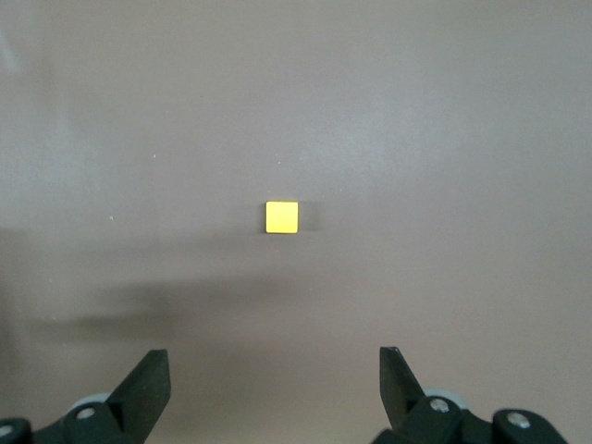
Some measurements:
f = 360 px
Could you tell me how far apart the spot at column 58, row 264 and the block near column 283, row 217 really are? [m] 0.418
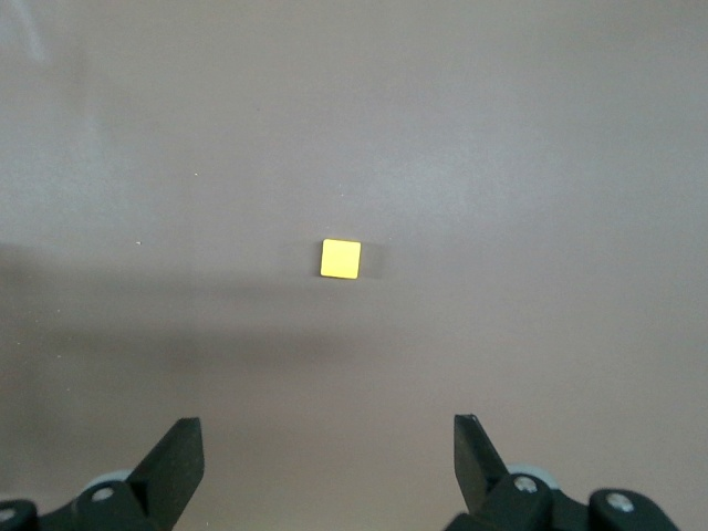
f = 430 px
Could you tell me how far apart the block near column 341, row 259 and the spot at column 68, row 385 really are? [m] 0.472
